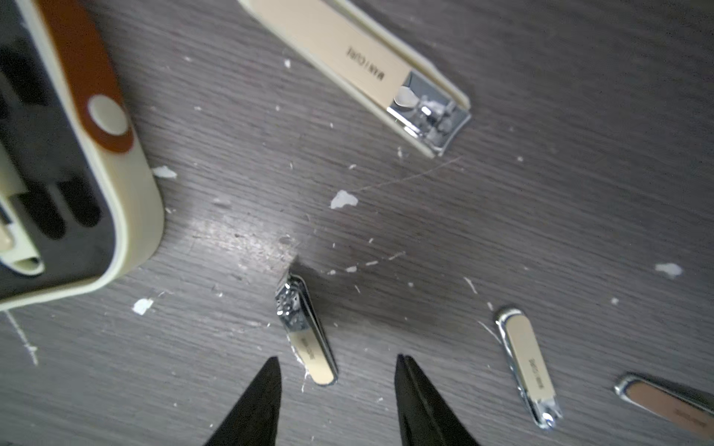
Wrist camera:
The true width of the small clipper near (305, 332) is 1.7 cm.
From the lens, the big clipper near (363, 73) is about 7.8 cm away.
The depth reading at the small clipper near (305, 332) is 11.4 cm.
